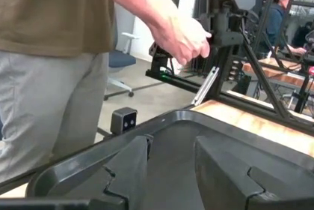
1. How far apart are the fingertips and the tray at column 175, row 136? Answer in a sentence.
That's about 40 centimeters.
